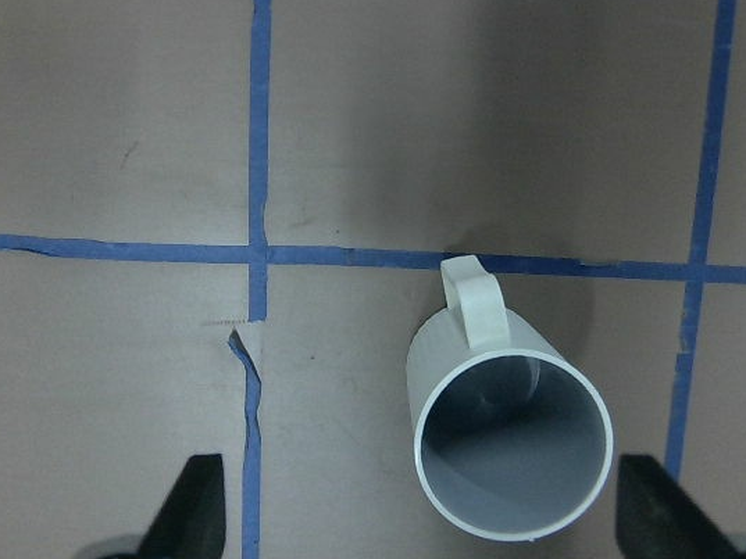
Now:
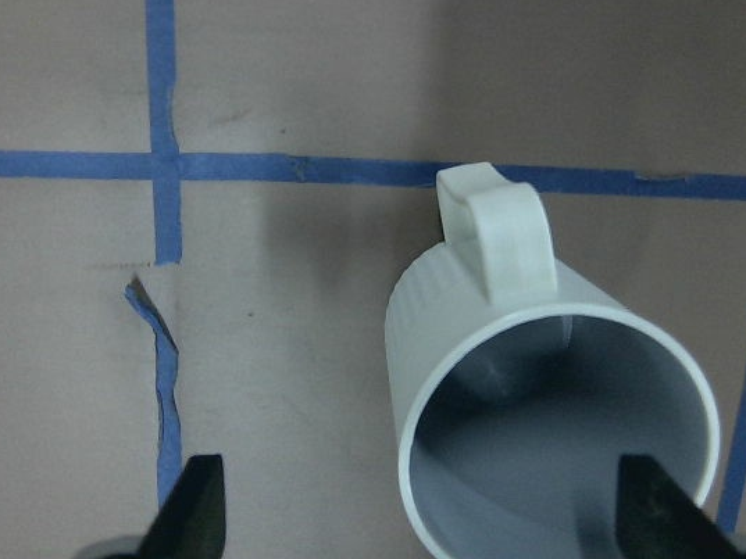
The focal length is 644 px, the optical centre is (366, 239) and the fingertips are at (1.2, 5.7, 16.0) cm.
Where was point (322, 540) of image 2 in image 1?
[361, 528]
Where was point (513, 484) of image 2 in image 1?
[493, 477]
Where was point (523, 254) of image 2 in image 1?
[488, 318]
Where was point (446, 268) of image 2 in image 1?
[445, 324]
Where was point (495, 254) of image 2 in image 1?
[471, 318]
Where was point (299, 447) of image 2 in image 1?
[344, 456]
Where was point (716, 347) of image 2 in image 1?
[648, 386]
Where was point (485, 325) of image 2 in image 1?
[465, 361]
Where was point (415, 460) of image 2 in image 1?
[426, 453]
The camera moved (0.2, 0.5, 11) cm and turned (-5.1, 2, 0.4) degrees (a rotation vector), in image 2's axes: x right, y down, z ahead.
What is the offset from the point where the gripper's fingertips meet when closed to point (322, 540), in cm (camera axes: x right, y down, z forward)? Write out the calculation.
Same point in image 1: (361, 528)
Lens distortion: small
Corrected for the turn = (361, 528) rotated by (5.1, -2, -0.4) degrees = (341, 462)
Disparity in y = 462 − 540 = -78 px
Pixels from centre = 462 − 239 = 223 px
Depth = (focal length × move down − pixels from centre × move ahead) / disparity = (644 × 0.5 − 223 × 11) / (-78) = (322 − 2453) / (-78) = -2131 / (-78) = 27.3 cm
Right of the camera = (x − centre x) × depth / focal length = (322 − 366) × 27.3 / 644 = -1.9 cm
Down from the camera = (y − centre y) × depth / focal length = (540 − 239) × 27.3 / 644 = 12.8 cm
Offset = (right, down, depth) − fingertips = (-1.9, 12.8, 27.3) − (1.2, 5.7, 16.0) = (-3.1, 7.1, 11.3) cm
Between the fingers? no
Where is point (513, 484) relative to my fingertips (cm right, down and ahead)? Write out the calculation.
Same point in image 1: (493, 477)
Lens distortion: small
Corrected for the turn = (493, 477) rotated by (5.1, -2, -0.4) degrees = (468, 412)
Disparity in y = 412 − 484 = -72 px
Pixels from centre = 412 − 239 = 173 px
Depth = (focal length × move down − pixels from centre × move ahead) / disparity = (644 × 0.5 − 173 × 11) / (-72) = (322 − 1903) / (-72) = -1581 / (-72) = 22.0 cm
Right of the camera = (x − centre x) × depth / focal length = (513 − 366) × 22.0 / 644 = 5.0 cm
Down from the camera = (y − centre y) × depth / focal length = (484 − 239) × 22.0 / 644 = 8.4 cm
Offset = (right, down, depth) − fingertips = (5.0, 8.4, 22.0) − (1.2, 5.7, 16.0) = (3.8, 2.7, 6.0) cm
Between the fingers? no
